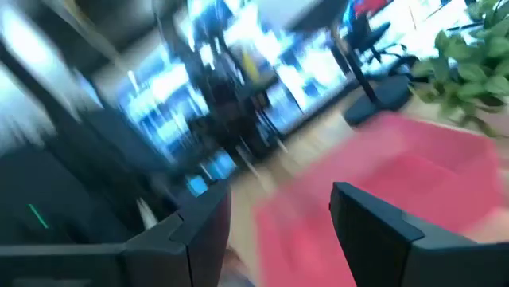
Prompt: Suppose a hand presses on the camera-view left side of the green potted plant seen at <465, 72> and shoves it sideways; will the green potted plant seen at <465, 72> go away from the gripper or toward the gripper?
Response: Away from the gripper.

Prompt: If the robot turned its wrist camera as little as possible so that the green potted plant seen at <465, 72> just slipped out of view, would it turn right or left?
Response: Left.

